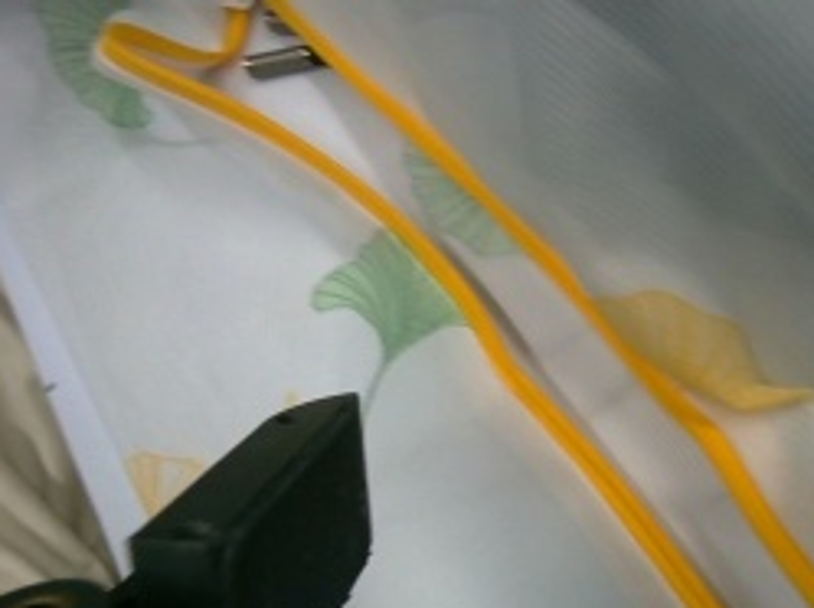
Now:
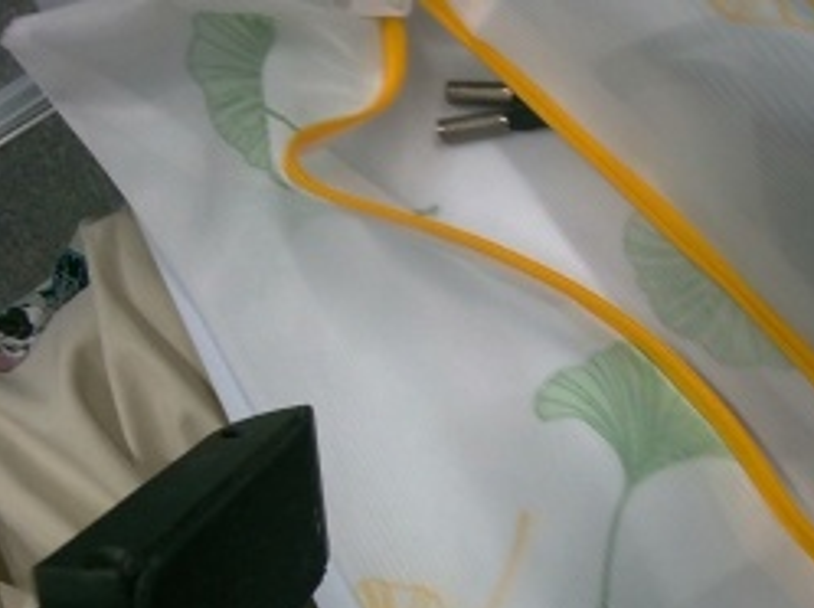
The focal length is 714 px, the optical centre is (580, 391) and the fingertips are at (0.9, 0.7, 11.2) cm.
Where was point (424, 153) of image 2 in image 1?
[236, 88]
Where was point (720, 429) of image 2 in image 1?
[459, 302]
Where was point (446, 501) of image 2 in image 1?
[222, 387]
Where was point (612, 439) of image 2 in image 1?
[375, 322]
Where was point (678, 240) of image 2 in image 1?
[437, 157]
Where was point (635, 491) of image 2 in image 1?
[390, 367]
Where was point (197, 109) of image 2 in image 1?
[34, 42]
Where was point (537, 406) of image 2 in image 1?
[314, 300]
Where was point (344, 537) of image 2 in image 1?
[125, 418]
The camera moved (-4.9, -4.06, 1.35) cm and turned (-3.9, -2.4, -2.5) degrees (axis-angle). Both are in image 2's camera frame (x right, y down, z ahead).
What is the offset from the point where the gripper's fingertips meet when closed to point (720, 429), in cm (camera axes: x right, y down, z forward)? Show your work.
Same point in image 1: (459, 302)
Lens distortion: small
Corrected for the turn = (459, 302) rotated by (3.9, 2.4, 2.5) degrees = (493, 248)
Disparity in x = 493 - 720 = -227 px
Pixels from centre = 493 - 580 = -87 px
Depth = (focal length * move right - pixels from centre * move ahead) / disparity = (714 * (-4.9) - (-87) * 1.35) / (-227) = (-3498.6 - (-117.45)) / (-227) = -3381.15 / (-227) = 14.9 cm
Right of the camera = (x - centre x) * depth / focal length = (720 - 580) * 14.9 / 714 = 2.9 cm
Down from the camera = (y - centre y) * depth / focal length = (429 - 391) * 14.9 / 714 = 0.8 cm
From the fingertips = (right, down, depth) - fingertips = (2.9, 0.8, 14.9) - (0.9, 0.7, 11.2) = (2.0, 0.1, 3.7) cm
Is that point where the fingertips would close? no
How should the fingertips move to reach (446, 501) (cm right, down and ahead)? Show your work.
Same point in image 1: (222, 387)
Lens distortion: small
Corrected for the turn = (222, 387) rotated by (3.9, 2.4, 2.5) degrees = (259, 324)
Disparity in x = 259 - 446 = -187 px
Pixels from centre = 259 - 580 = -321 px
Depth = (focal length * move right - pixels from centre * move ahead) / disparity = (714 * (-4.9) - (-321) * 1.35) / (-187) = (-3498.6 - (-433.35)) / (-187) = -3065.25 / (-187) = 16.4 cm
Right of the camera = (x - centre x) * depth / focal length = (446 - 580) * 16.4 / 714 = -3.1 cm
Down from the camera = (y - centre y) * depth / focal length = (501 - 391) * 16.4 / 714 = 2.5 cm
From the fingertips = (right, down, depth) - fingertips = (-3.1, 2.5, 16.4) - (0.9, 0.7, 11.2) = (-4.0, 1.8, 5.2) cm
Is that point where the fingertips would close? no
